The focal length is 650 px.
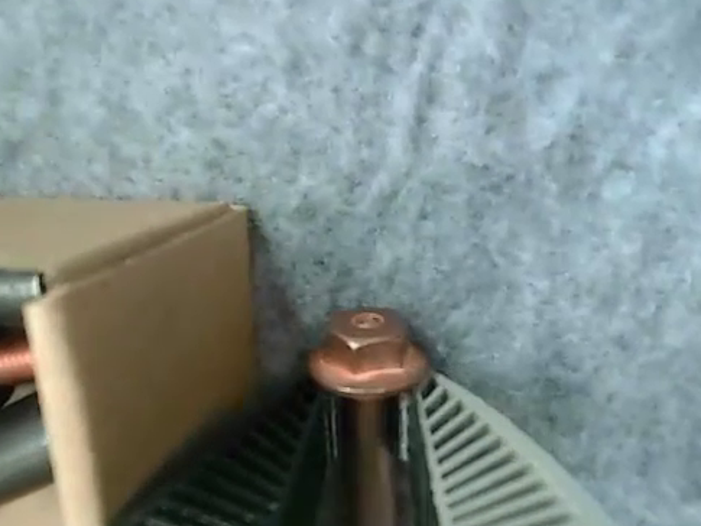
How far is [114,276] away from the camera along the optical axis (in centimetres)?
8.2

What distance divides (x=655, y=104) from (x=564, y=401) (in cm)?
5.2

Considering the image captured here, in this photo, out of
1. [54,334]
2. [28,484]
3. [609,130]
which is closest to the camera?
[54,334]

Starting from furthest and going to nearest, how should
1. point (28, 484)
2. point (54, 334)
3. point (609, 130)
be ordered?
point (28, 484) → point (609, 130) → point (54, 334)

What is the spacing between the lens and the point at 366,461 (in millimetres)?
112

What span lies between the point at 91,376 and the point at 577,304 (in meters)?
0.076

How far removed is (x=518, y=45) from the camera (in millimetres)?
100

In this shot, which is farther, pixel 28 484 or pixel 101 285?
pixel 28 484

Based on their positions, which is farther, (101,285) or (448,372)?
(448,372)

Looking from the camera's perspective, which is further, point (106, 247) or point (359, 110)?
point (359, 110)

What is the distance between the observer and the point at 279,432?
0.105 metres

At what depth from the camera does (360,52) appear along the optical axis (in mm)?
105

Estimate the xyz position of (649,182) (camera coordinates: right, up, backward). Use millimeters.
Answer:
(47, 13, -101)

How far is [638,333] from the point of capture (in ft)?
0.354

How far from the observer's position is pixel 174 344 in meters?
0.096

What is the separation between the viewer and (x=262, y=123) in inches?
4.41

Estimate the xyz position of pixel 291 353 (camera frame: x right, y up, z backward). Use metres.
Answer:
(-0.011, -0.017, -0.124)

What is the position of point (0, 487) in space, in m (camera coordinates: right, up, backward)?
(-0.063, -0.041, -0.121)

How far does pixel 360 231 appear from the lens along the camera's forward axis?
114mm

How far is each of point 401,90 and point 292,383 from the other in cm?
5.8

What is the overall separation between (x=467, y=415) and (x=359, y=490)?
0.026 metres

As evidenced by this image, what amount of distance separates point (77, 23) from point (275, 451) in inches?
3.10

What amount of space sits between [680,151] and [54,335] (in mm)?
90
